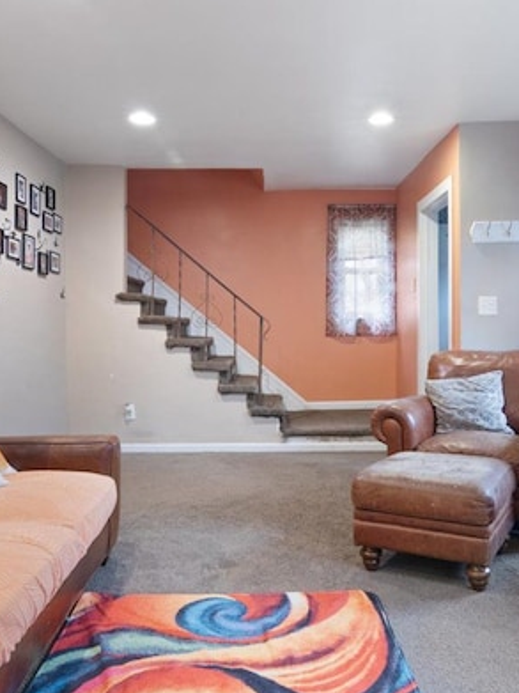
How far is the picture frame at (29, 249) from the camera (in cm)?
381.1
